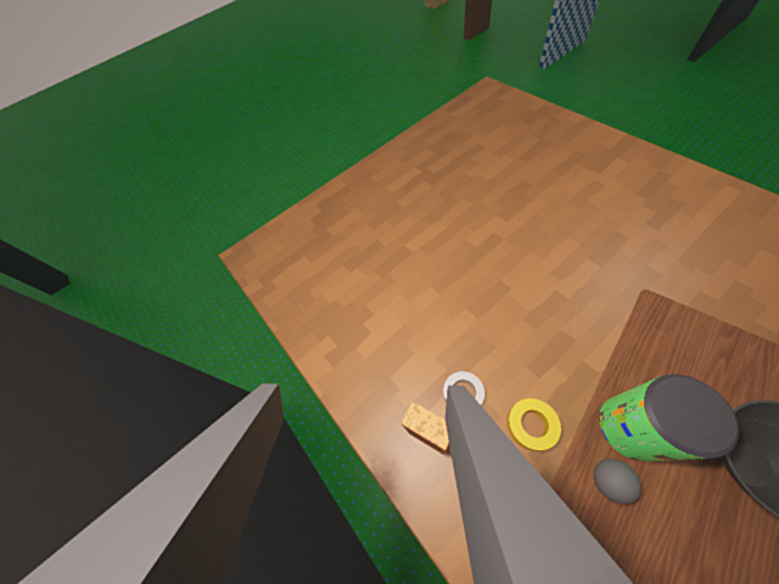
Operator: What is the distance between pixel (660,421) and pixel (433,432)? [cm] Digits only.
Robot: 20.8
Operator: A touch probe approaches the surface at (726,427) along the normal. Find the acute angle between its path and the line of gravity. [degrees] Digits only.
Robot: 0
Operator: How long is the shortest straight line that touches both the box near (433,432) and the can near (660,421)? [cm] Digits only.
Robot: 17.9
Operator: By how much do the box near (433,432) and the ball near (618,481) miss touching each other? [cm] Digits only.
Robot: 15.7
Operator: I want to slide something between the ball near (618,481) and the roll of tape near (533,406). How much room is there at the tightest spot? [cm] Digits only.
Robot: 4.3
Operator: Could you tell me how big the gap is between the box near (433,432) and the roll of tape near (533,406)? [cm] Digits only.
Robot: 7.1
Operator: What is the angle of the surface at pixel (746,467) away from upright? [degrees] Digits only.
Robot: 90
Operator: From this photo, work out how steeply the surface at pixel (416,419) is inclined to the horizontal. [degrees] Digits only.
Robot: 0
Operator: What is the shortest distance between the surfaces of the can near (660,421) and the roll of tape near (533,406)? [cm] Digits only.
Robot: 5.0
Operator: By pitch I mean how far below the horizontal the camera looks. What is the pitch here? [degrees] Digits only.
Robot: 60
